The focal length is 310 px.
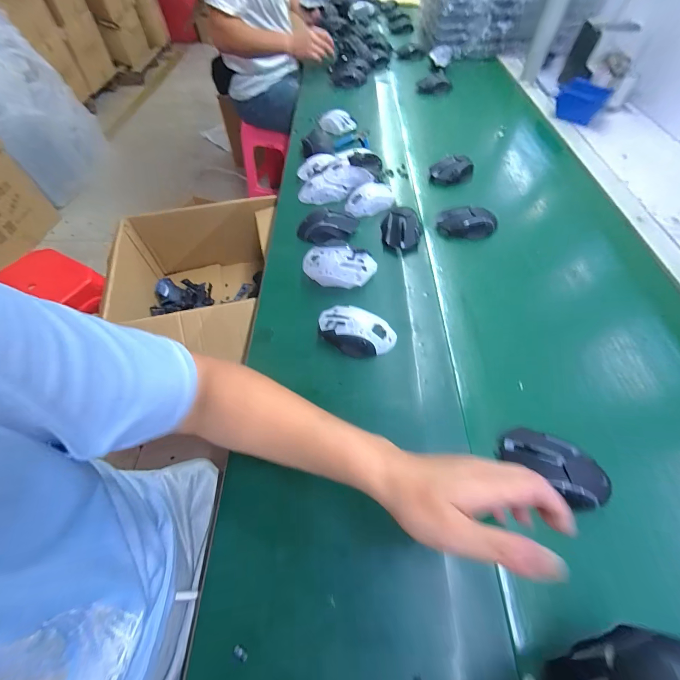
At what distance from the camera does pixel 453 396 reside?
0.416 m

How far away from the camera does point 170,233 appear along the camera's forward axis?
0.833m

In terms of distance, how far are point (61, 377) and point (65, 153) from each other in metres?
2.186

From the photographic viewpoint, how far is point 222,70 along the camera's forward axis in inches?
47.33

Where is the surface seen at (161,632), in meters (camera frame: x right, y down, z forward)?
(-0.183, 0.300, 0.318)

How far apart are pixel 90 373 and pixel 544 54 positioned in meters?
1.511

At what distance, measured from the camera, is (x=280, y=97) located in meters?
1.208

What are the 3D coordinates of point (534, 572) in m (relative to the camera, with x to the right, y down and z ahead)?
(0.126, 0.151, 0.202)

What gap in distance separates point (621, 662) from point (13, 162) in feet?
7.617

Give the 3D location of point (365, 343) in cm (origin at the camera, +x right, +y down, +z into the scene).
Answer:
(3.7, 0.5, 44.1)

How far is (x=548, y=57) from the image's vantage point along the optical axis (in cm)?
103.4

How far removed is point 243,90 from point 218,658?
5.222ft

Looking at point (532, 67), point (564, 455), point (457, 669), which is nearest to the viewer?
point (457, 669)

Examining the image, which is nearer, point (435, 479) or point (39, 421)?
point (39, 421)

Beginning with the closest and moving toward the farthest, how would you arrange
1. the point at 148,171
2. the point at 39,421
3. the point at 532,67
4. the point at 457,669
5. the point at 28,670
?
the point at 39,421 < the point at 28,670 < the point at 457,669 < the point at 532,67 < the point at 148,171

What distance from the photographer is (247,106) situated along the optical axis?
124.4 cm

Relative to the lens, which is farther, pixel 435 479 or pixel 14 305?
pixel 435 479

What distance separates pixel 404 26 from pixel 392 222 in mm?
1251

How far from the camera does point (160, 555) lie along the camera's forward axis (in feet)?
1.107

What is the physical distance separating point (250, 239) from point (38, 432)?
783 millimetres

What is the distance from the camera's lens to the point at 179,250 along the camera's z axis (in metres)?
0.879

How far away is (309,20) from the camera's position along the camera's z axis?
114.8cm

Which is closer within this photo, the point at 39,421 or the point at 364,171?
the point at 39,421
